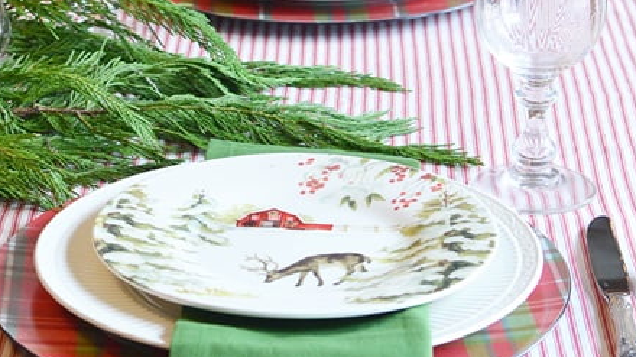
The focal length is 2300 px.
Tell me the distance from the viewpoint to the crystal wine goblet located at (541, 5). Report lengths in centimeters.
137 centimeters.
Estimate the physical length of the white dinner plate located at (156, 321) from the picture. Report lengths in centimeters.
27 centimeters.
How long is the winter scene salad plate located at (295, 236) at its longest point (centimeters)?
22 centimeters.
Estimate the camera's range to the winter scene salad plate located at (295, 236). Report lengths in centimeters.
127 centimeters.
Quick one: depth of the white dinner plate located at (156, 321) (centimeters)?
120 centimeters.
